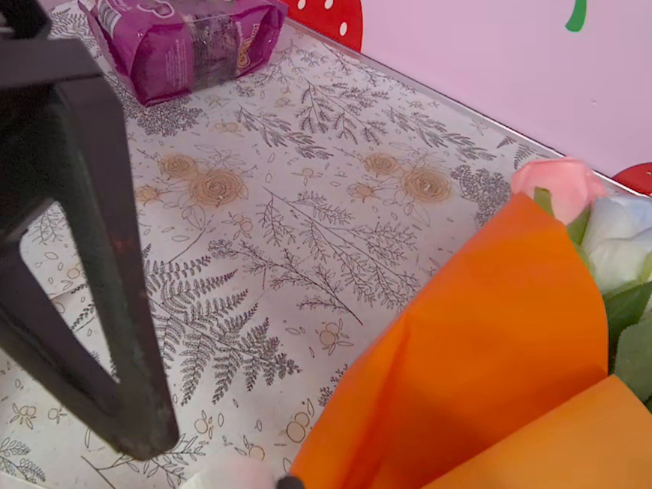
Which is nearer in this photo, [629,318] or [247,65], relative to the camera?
[629,318]

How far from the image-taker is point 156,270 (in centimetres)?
34.2

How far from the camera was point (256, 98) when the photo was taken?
48.4 cm

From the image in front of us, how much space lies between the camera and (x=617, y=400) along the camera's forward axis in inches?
7.76

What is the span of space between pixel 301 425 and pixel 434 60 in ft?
1.286

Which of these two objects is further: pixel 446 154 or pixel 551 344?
pixel 446 154

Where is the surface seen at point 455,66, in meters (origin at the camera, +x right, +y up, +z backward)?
(0.128, 0.171, -0.523)

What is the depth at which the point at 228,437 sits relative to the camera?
0.276 metres

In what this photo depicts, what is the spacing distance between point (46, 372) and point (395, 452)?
0.556 feet

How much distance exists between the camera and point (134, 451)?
0.119 meters

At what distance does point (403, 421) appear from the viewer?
0.788ft

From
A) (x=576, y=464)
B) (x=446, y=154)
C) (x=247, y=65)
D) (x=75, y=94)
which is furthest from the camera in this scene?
(x=247, y=65)

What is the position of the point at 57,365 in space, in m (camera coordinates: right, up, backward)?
(-0.065, -0.027, -0.116)

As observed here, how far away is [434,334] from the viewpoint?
0.799ft

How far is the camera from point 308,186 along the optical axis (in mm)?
411

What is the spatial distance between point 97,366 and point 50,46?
0.231 feet

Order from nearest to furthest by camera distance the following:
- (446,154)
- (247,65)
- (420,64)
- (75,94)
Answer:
(75,94) < (446,154) < (247,65) < (420,64)

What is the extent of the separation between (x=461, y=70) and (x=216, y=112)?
25.0 cm

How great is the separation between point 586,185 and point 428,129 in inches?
7.57

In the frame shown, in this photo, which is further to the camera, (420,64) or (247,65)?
(420,64)

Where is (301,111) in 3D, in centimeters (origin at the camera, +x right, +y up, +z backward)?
(-2.6, 12.0, -47.8)

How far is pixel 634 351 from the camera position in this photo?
27.5 cm

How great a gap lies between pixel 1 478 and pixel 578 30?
1.655ft
